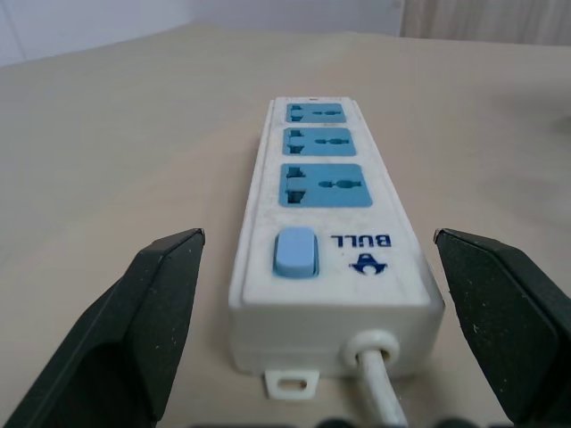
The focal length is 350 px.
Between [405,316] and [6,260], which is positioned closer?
[405,316]

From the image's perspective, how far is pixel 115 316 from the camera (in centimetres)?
6.2

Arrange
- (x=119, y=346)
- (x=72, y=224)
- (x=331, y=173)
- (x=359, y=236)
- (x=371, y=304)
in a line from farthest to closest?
(x=72, y=224)
(x=331, y=173)
(x=359, y=236)
(x=371, y=304)
(x=119, y=346)

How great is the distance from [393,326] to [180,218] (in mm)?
122

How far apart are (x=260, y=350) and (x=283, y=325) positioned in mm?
13

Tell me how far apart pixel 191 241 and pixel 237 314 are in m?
0.024

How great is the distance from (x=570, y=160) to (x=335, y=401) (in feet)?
0.731

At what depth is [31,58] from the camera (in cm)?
50.3

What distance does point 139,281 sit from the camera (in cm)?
6.9

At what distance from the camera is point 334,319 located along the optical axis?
0.292 ft

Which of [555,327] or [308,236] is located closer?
[555,327]

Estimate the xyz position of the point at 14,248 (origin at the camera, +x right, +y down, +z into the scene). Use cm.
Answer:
(-12.4, 1.5, 15.9)

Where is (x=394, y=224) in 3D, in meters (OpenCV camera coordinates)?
(0.035, 0.003, 0.112)

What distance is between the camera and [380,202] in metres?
0.123

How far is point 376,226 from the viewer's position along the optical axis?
11.1 centimetres

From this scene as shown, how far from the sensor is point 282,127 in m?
0.183

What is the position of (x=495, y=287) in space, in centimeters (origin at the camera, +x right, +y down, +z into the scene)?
(4.4, 1.5, 7.4)

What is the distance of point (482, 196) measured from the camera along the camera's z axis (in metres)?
0.188

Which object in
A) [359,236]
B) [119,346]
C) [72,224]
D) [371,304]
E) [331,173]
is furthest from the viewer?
[72,224]

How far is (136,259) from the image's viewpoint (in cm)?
7.6

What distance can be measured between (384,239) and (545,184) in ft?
0.494

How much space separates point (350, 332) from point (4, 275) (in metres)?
0.144

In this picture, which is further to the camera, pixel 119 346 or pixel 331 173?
pixel 331 173
